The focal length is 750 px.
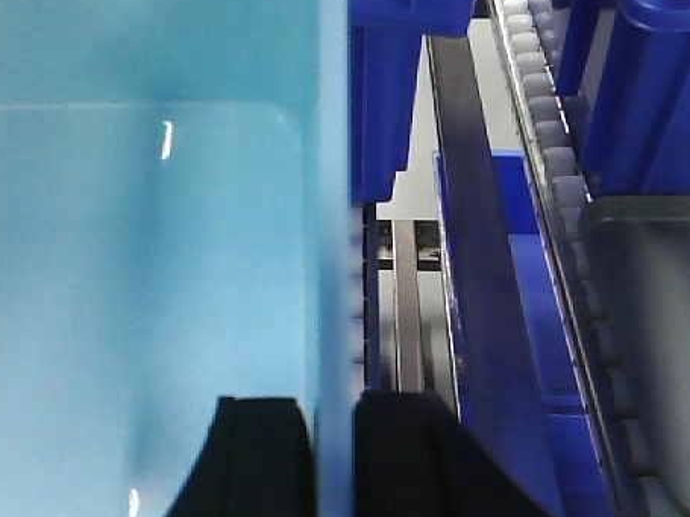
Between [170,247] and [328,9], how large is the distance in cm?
8.0

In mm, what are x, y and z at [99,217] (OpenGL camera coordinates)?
(-66, 11, -201)

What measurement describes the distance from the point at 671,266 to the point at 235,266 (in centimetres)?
37.7

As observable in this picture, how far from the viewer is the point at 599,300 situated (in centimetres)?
49.1

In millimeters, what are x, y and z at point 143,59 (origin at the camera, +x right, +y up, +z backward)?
(-57, 56, -209)

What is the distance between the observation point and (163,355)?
7.61 inches

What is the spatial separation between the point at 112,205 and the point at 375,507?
140mm

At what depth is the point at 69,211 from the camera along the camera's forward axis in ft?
0.660

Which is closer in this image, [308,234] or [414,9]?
[308,234]

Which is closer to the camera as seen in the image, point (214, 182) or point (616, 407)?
point (214, 182)

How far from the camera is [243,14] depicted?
22.2 centimetres

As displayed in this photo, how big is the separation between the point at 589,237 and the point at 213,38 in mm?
384

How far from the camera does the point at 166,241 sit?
0.668 feet

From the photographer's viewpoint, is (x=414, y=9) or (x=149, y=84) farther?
(x=414, y=9)

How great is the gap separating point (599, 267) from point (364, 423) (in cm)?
44.1

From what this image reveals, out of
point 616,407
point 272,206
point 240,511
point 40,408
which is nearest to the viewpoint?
point 240,511

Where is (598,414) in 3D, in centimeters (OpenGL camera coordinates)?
(15.0, -9.3, -45.7)

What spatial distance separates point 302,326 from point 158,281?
63 mm

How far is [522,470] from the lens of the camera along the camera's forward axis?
42.1cm

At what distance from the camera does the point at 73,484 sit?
0.618 feet

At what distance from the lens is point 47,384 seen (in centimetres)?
18.8

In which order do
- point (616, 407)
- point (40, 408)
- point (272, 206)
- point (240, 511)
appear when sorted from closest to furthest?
point (240, 511) < point (40, 408) < point (272, 206) < point (616, 407)

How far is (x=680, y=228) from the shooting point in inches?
20.66
